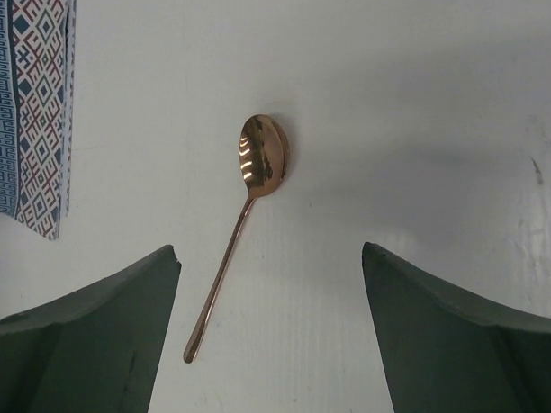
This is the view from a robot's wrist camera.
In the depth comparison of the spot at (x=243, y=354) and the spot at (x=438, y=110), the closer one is the spot at (x=438, y=110).
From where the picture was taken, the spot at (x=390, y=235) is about 0.195 m away.
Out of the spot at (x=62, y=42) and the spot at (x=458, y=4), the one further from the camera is the spot at (x=62, y=42).
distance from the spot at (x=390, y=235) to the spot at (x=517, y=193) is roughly 0.063 m
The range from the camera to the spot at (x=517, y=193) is 0.164 m.
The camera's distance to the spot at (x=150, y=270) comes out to 0.114 m.
